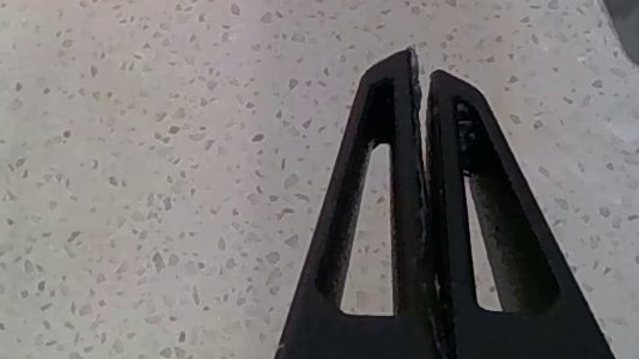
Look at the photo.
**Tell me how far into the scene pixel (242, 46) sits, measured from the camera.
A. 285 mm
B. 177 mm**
A

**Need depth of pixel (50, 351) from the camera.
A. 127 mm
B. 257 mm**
B

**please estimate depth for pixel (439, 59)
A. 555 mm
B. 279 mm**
B

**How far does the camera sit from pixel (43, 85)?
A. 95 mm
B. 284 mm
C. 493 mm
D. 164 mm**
B

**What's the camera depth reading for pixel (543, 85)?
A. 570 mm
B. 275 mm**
B

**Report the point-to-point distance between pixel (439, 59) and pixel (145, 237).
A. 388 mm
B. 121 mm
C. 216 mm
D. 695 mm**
B

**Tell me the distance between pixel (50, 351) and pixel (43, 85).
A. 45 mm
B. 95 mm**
B

